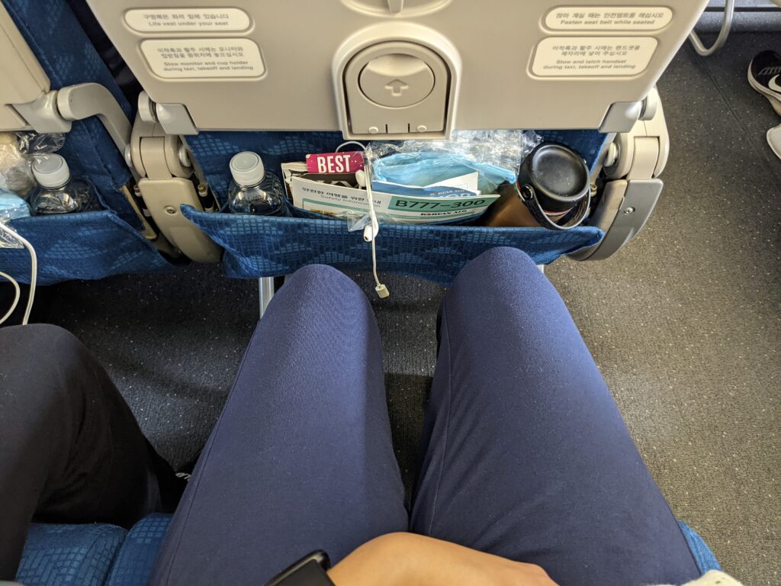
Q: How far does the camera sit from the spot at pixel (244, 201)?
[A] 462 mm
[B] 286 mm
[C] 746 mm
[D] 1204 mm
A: C
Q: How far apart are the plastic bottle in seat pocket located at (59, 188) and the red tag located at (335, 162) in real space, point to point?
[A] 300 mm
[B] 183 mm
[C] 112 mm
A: A
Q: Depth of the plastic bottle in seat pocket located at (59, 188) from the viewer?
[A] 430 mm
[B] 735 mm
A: B
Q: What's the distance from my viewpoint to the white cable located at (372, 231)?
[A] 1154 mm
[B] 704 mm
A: B
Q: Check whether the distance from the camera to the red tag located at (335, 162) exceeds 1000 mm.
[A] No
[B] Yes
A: A
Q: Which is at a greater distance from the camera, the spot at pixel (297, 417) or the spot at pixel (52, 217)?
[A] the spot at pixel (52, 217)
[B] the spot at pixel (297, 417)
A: A
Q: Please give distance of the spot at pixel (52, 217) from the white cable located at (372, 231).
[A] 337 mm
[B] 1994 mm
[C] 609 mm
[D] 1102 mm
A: A
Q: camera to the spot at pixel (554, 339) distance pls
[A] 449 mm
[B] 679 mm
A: B
